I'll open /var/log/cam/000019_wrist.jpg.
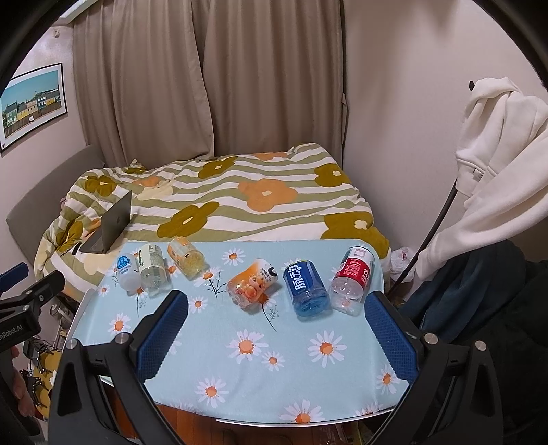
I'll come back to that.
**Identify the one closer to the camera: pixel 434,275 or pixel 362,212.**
Pixel 434,275.

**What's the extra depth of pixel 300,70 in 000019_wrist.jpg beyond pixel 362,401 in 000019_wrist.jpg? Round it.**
37 inches.

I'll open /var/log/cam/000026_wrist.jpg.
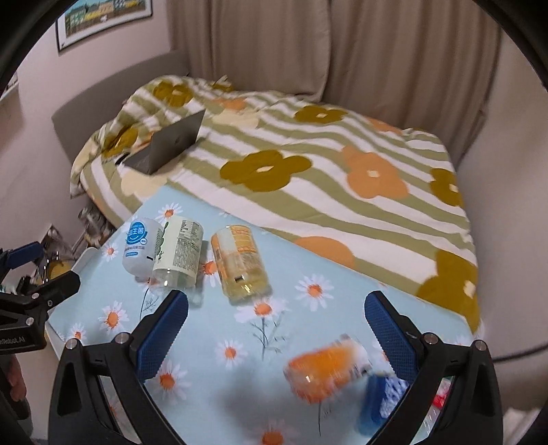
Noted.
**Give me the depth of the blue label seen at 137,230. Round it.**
10 inches.

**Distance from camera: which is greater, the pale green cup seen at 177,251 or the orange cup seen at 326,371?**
The pale green cup.

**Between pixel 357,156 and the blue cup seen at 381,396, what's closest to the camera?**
The blue cup seen at 381,396.

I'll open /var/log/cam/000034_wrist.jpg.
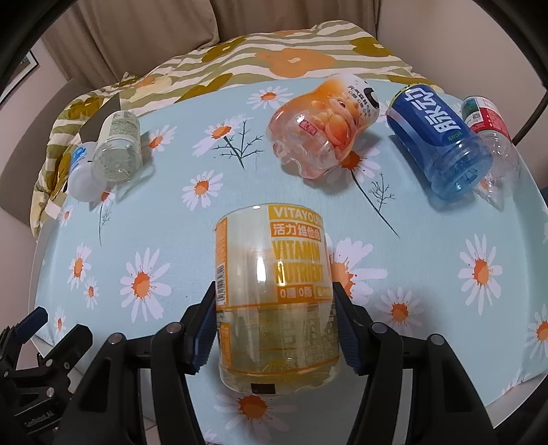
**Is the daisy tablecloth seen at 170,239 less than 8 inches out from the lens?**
Yes.

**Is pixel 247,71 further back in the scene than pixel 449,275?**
Yes.

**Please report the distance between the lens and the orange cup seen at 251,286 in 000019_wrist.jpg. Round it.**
14 inches.

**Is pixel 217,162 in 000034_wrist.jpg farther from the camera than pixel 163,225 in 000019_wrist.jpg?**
No.

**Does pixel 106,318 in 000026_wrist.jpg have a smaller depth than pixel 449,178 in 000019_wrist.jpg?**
Yes.

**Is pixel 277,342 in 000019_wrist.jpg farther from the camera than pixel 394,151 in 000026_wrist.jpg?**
No.

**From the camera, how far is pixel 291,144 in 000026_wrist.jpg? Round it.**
31 inches.

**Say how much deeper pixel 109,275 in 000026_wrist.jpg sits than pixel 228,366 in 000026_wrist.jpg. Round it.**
2 inches.

